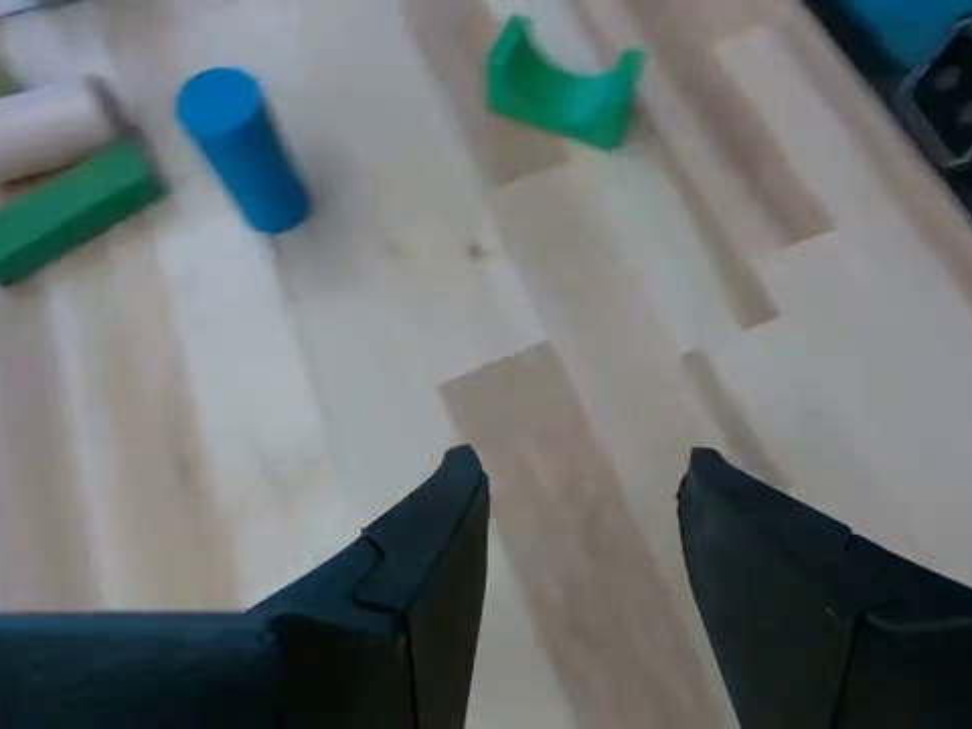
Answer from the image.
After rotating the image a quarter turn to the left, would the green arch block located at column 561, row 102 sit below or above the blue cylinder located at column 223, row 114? above
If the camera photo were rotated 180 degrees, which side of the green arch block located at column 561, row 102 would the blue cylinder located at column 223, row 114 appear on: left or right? right
